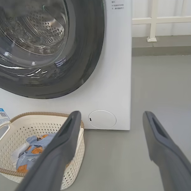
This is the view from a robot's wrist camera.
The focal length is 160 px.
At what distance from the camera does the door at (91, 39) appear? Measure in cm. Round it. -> about 36 cm
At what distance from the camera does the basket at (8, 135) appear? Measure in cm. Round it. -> about 56 cm
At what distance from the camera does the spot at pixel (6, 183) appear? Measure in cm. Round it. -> about 53 cm
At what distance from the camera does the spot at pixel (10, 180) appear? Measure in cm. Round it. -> about 54 cm
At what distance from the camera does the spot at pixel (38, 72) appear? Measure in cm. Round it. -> about 47 cm
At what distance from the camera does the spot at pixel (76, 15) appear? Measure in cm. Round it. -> about 35 cm
